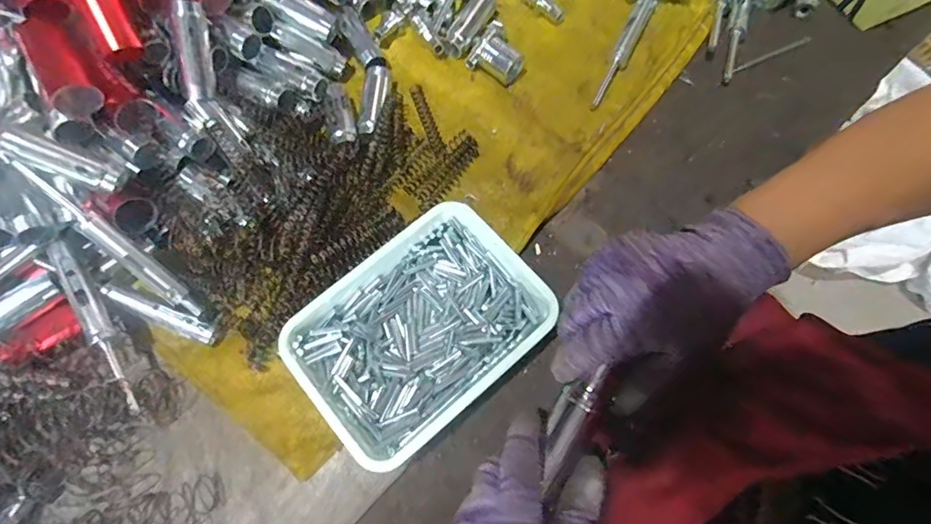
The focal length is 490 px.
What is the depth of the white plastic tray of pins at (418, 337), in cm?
36.5
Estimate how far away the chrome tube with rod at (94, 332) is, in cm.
35.4
